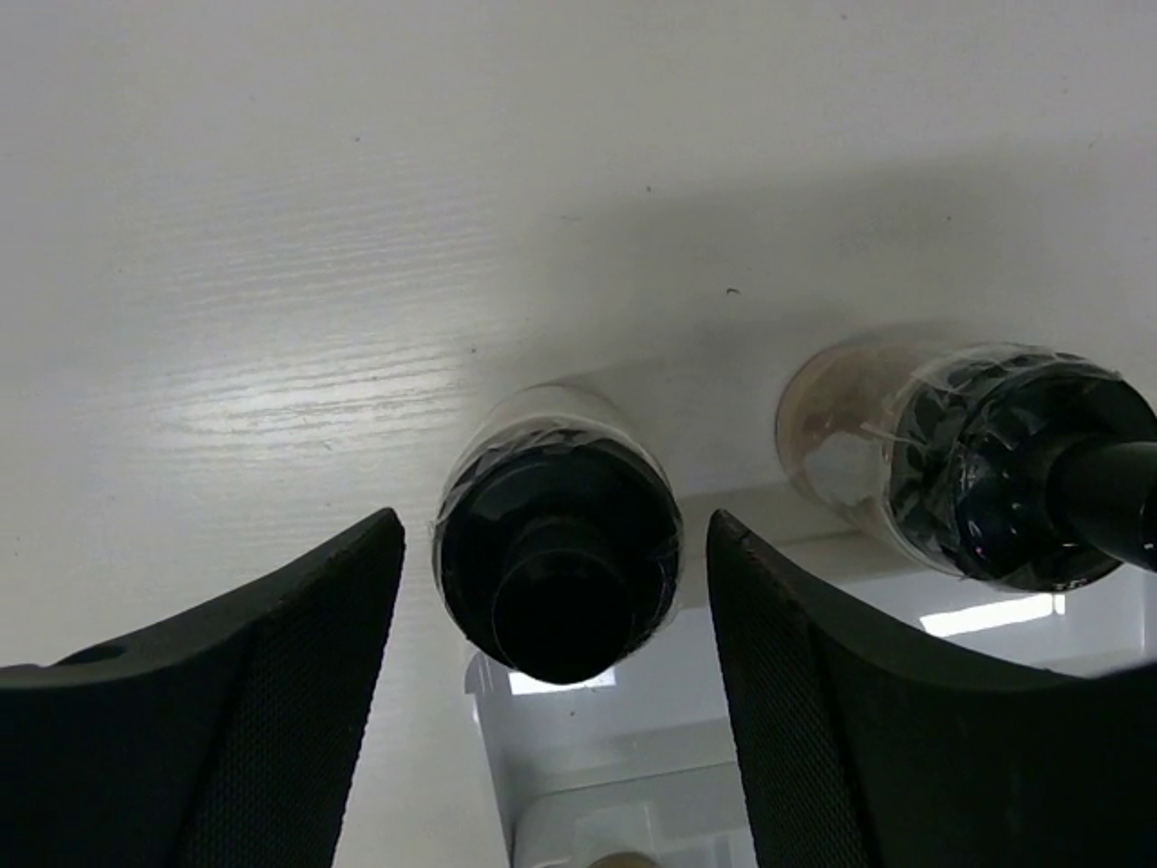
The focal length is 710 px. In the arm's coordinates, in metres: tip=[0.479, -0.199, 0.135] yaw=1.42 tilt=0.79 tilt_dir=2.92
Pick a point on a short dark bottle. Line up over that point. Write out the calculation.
Short dark bottle: at (561, 528)
Spot straight below the gripper: (549, 520)
Gap right in the picture ≈ 0.002 m
Gap up in the picture ≈ 0.000 m
Picture right, in the arm's axes = (cos(yaw), sin(yaw)) = (cos(1.42), sin(1.42)) = (0.150, 0.989)
Picture up, in the arm's axes = (-sin(yaw), cos(yaw)) = (-0.989, 0.150)
Move = gap right × picture right + gap up × picture up = 0.002 × (0.150, 0.989) + 0.000 × (-0.989, 0.150) = (0.000, 0.002) m
Goal = tip + move = (0.479, -0.199) + (0.000, 0.002) = (0.479, -0.197) m
Length of the move = √(0.000² + 0.002²) = 0.002 m
Already lined up (within 0.02 m)? 0.002 < 0.02, so yes
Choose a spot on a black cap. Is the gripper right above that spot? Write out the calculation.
Black cap: at (564, 606)
Spot straight below the gripper: (549, 520)
Gap right in the picture ≈ 0.003 m
Gap up in the picture ≈ -0.011 m
Picture right, in the arm's axes = (cos(yaw), sin(yaw)) = (cos(1.42), sin(1.42)) = (0.150, 0.989)
Picture up, in the arm's axes = (-sin(yaw), cos(yaw)) = (-0.989, 0.150)
Move = gap right × picture right + gap up × picture up = 0.003 × (0.150, 0.989) + (-0.011) × (-0.989, 0.150) = (0.011, 0.001) m
Goal = tip + move = (0.479, -0.199) + (0.011, 0.001) = (0.490, -0.198) m
Length of the move = √(0.011² + 0.001²) = 0.011 m
Lined up (within 0.02 m)? 0.011 < 0.02, so yes
